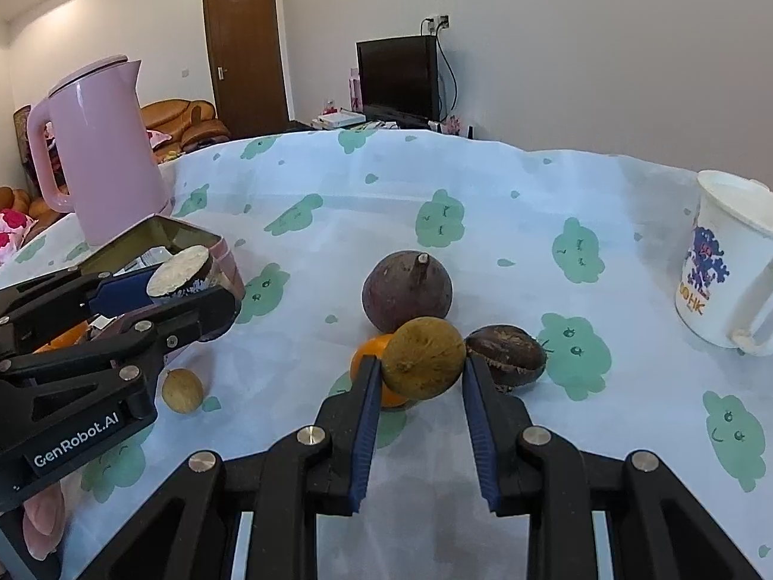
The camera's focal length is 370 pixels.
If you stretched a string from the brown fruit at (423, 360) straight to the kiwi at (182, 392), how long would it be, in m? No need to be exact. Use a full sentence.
In the real scene, the brown fruit at (423, 360) and the kiwi at (182, 392) are separated by 0.14 m, point to point.
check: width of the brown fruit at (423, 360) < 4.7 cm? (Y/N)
Y
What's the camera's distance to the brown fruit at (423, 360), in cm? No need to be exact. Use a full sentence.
From the viewpoint of this photo, the brown fruit at (423, 360) is 11 cm away.
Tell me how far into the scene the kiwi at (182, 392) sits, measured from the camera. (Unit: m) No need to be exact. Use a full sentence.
Looking through the camera, the kiwi at (182, 392) is about 0.15 m away.
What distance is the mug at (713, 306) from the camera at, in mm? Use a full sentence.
From the viewpoint of this photo, the mug at (713, 306) is 177 mm away.
